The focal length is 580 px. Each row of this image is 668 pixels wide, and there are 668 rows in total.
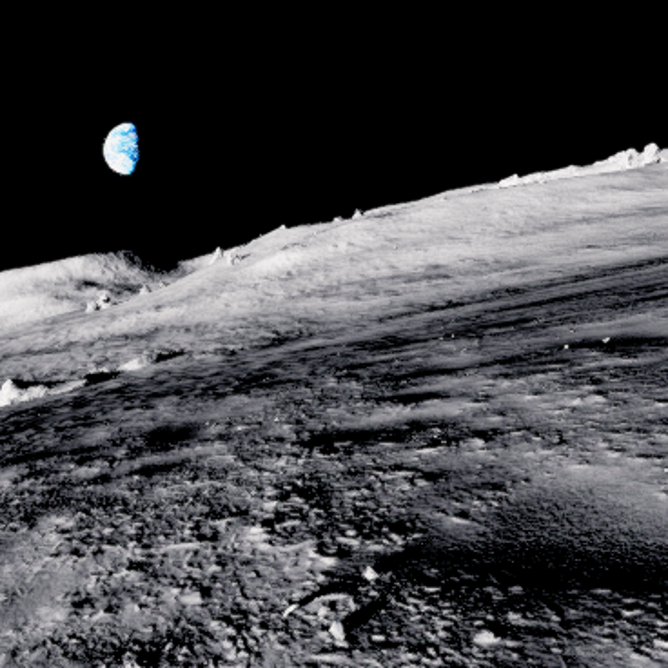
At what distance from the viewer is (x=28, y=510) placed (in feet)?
12.6

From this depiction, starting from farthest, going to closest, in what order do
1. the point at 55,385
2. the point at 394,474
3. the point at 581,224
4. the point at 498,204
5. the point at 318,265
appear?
the point at 498,204 → the point at 318,265 → the point at 581,224 → the point at 55,385 → the point at 394,474

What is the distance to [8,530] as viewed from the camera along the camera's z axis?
3.46 m

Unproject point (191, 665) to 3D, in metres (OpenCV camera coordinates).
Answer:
(-0.38, 0.87, 1.66)

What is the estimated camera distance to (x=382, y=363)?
24.8 ft

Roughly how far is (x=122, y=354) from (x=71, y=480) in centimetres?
4024

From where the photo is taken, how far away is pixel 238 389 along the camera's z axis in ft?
27.7

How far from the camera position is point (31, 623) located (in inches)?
84.8

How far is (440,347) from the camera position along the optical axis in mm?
7999

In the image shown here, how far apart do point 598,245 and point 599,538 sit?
47.9 m

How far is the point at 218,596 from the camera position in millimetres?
2034

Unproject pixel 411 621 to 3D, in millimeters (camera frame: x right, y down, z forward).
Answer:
(201, 741, 1630)

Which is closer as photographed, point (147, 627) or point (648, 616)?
point (648, 616)

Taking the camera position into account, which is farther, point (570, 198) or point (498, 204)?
point (498, 204)

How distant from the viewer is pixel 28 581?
2.57 m

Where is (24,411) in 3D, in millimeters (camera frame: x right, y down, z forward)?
(-8874, 2109, 16944)

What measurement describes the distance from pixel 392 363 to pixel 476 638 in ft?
19.0

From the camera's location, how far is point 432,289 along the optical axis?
1661 inches

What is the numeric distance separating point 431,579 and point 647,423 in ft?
5.10

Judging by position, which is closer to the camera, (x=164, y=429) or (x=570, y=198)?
(x=164, y=429)

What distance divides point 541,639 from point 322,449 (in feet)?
7.70

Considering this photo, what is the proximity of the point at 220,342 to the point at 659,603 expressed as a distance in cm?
3728

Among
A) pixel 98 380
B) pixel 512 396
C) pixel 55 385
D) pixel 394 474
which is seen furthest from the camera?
pixel 98 380
